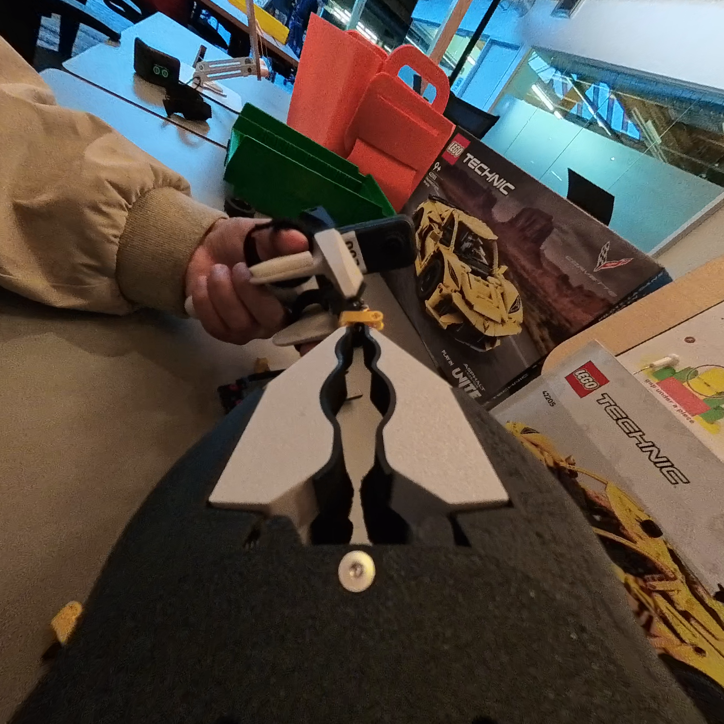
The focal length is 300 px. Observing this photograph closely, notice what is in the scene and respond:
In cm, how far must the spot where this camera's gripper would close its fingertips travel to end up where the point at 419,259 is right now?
42.6

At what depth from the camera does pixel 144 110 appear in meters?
0.56

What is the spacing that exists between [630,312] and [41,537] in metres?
0.49

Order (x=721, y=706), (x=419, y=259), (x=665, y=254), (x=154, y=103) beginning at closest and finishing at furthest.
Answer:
(x=721, y=706)
(x=419, y=259)
(x=154, y=103)
(x=665, y=254)

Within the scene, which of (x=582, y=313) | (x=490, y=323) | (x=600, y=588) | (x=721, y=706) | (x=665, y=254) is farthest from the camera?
(x=665, y=254)

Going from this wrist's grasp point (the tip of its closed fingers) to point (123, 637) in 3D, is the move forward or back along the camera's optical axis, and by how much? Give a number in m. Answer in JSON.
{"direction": "back", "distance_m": 0.109}

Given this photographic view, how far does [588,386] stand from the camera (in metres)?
0.26

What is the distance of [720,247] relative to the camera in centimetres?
261.0

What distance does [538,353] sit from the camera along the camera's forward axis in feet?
1.23

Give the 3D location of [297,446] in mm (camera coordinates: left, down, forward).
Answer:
(16, 21, 76)

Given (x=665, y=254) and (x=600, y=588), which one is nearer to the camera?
(x=600, y=588)

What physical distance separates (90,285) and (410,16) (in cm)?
742.1

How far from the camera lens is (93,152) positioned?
8.56 inches

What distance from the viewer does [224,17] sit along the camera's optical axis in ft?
6.53

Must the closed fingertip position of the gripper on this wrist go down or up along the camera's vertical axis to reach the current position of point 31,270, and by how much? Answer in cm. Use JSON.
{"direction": "up", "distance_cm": 5.0}

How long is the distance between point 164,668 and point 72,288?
29.0 cm

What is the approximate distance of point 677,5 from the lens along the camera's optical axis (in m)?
3.00

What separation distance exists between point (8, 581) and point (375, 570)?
208mm

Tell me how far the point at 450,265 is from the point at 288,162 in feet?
0.97

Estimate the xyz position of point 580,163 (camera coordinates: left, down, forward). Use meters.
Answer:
(-2.688, -2.447, 3.744)

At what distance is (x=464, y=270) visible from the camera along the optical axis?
18.15 inches

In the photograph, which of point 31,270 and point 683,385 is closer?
point 31,270

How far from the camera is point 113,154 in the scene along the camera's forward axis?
0.23 m

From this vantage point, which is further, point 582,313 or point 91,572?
point 582,313

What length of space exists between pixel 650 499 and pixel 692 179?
442.6 cm

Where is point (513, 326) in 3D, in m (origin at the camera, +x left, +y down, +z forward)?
(-0.199, -0.046, 0.399)

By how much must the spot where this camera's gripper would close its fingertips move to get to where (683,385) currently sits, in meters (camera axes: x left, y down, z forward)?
(-0.281, 0.036, 0.113)
